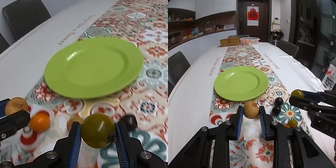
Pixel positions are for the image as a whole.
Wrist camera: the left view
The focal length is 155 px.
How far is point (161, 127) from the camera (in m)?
0.216
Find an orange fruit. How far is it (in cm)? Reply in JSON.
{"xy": [39, 122], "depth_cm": 23.1}
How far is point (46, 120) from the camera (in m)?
0.237
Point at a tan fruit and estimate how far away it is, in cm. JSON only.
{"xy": [16, 105], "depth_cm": 14.7}
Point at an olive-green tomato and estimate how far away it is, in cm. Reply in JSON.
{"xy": [98, 131], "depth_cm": 11.0}
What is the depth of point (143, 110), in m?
0.246
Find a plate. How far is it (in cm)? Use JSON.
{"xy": [93, 68], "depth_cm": 34.2}
